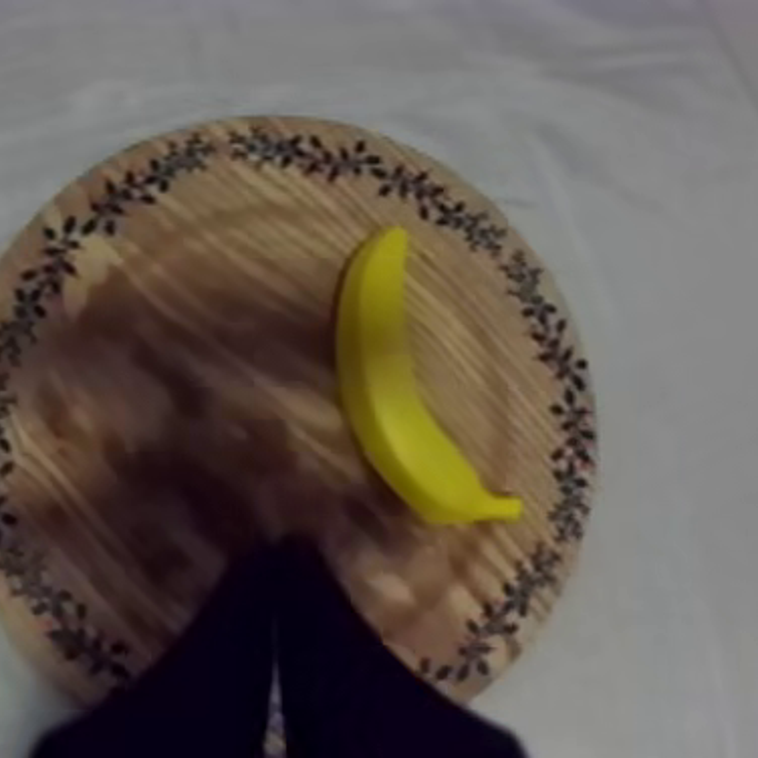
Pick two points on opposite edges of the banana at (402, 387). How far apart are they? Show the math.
Real size: about 12.7 cm
Opposite edges: (348, 261), (460, 522)
Size in the image = sqrt((460 - 348)^2 + (522 - 261)^2) = 284 px
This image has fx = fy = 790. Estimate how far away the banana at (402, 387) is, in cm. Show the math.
Distance from the camera = focal length * real size / size in the image = 790 * 12.7 / 284 = 35.3 cm
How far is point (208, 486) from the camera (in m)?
0.343
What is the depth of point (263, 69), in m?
0.383
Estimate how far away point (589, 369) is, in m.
0.377
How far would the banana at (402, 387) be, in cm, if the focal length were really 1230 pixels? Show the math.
Distance from the camera = focal length * real size / size in the image = 1230 * 12.7 / 284 = 55.0 cm
